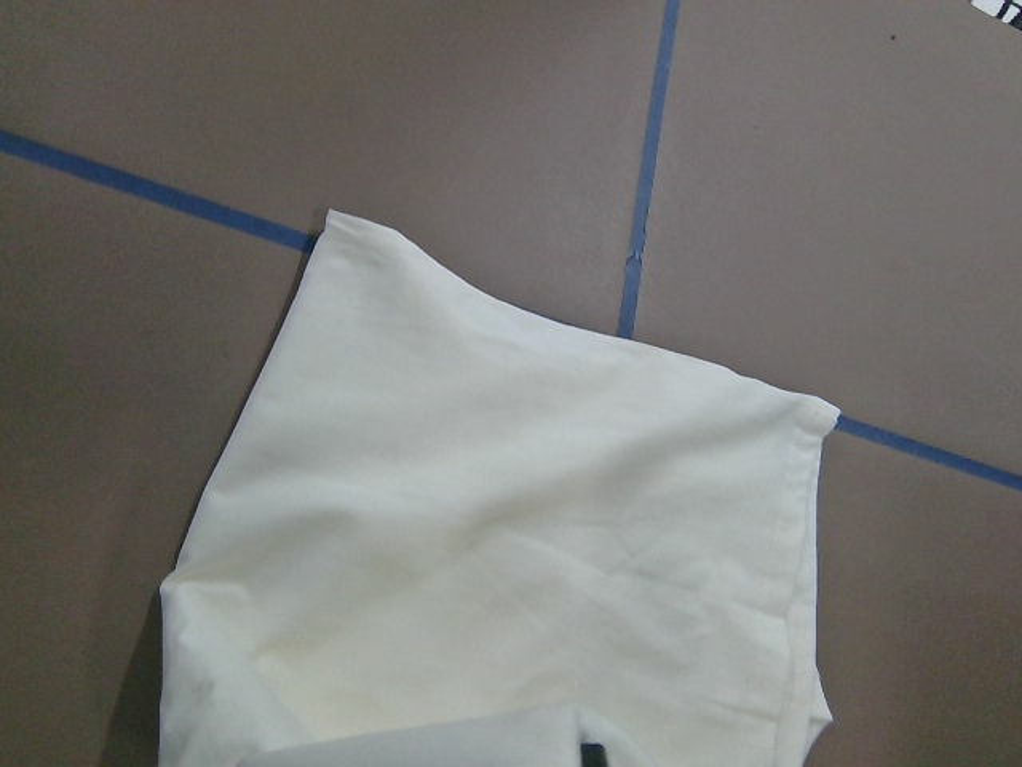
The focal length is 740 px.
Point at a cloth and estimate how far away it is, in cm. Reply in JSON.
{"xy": [481, 510], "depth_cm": 36.0}
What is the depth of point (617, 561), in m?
0.38
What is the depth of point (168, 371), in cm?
34.0
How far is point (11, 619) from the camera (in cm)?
29.6
